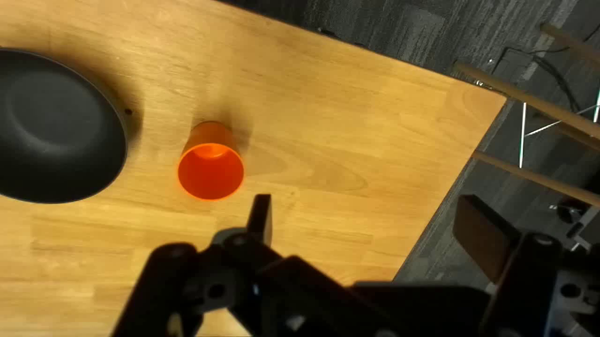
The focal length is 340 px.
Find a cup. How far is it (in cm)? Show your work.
Location: (211, 171)
Edges: (203, 199), (223, 123)
Size in the image = √((223 - 203)² + (199 - 123)²) = 79 px
Actual size ≈ 10.1 cm
Depth = focal length × actual size / size in the image = 340 × 10.1 / 79 = 43.5 cm
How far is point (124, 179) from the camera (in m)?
0.46
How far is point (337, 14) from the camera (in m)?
1.11
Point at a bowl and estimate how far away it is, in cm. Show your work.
Location: (51, 126)
Edges: (63, 65), (63, 202)
Size in the image = 202 - 65 = 137 px
Actual size ≈ 15.4 cm
Depth = focal length × actual size / size in the image = 340 × 15.4 / 137 = 38.2 cm
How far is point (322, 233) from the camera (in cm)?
59.3
